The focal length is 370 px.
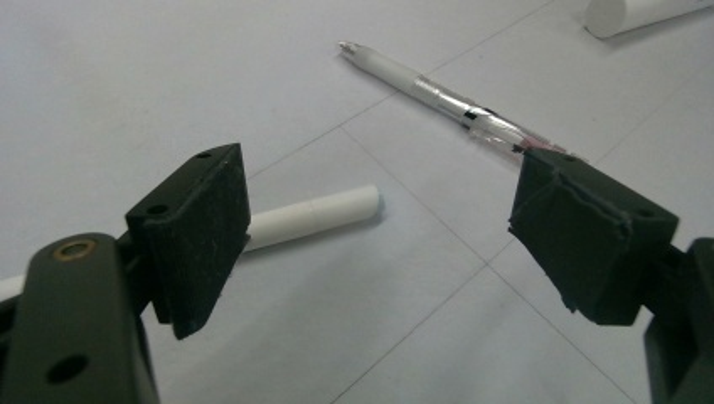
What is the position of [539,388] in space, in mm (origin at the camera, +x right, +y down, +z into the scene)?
(59, 60, 116)

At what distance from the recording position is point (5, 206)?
0.505ft

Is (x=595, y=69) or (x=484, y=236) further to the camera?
(x=595, y=69)

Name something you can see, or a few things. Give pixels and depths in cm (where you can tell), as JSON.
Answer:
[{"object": "white stick", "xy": [315, 216], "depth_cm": 14.1}, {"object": "clear pen", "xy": [447, 105]}]

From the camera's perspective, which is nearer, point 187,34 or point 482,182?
point 482,182

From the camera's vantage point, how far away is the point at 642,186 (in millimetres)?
157

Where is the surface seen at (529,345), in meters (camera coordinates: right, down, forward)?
(0.058, 0.049, 0.123)

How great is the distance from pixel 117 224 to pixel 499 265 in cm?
15.4

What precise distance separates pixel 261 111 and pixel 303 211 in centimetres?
7.1

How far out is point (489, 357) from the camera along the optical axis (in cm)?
12.1

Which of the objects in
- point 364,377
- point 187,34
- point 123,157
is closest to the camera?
point 364,377

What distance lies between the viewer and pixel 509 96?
7.38 inches

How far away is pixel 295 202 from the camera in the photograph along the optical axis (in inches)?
6.09

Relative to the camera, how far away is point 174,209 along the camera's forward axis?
0.234 feet

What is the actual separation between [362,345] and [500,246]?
2.59 inches

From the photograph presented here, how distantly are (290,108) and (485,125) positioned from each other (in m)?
0.096

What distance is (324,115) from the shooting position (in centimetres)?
18.2

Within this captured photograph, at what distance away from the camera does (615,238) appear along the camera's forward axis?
2.72 inches
